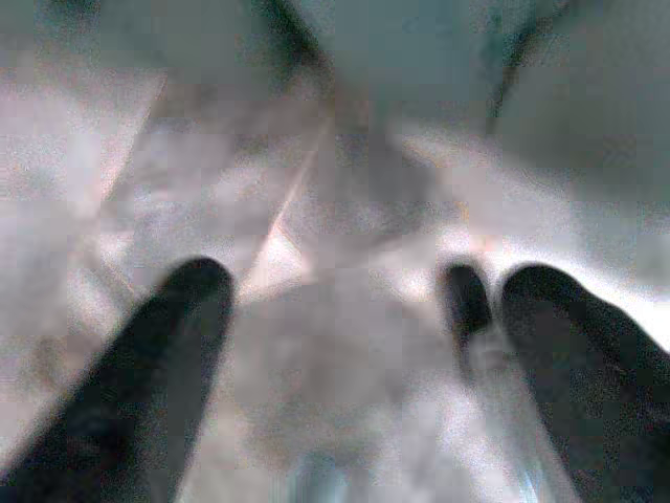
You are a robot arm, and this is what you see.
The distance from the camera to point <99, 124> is 77.4 cm.
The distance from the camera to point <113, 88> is 77.5 cm.
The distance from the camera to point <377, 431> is 63.3 cm.
